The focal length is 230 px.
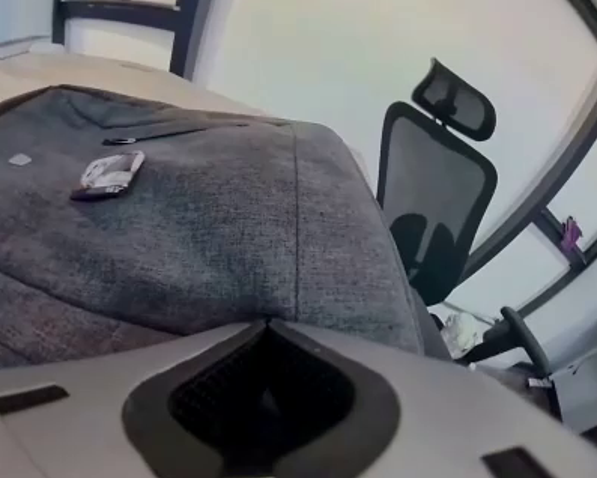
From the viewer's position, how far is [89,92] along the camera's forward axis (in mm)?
176

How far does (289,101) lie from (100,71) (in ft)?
2.125

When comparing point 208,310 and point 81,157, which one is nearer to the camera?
point 208,310

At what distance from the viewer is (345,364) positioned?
7.6 centimetres

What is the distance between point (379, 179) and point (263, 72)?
0.600 meters

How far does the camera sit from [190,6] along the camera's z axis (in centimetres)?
49.3

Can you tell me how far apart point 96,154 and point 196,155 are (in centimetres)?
11.5

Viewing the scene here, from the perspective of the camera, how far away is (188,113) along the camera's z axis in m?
0.202

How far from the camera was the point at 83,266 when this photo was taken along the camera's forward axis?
100 mm

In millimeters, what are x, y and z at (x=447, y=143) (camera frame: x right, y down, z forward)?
(467, -279, 609)

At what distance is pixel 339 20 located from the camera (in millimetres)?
559

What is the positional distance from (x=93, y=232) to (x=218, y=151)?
0.334 ft

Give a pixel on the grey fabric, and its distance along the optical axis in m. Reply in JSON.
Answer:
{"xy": [139, 224], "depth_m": 0.118}

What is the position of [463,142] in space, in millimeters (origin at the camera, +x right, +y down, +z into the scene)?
(542, -293, 619)

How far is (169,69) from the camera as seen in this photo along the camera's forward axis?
0.661 meters

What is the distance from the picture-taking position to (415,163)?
584 mm

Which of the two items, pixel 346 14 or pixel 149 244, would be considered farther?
pixel 346 14

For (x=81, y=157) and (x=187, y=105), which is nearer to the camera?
(x=81, y=157)
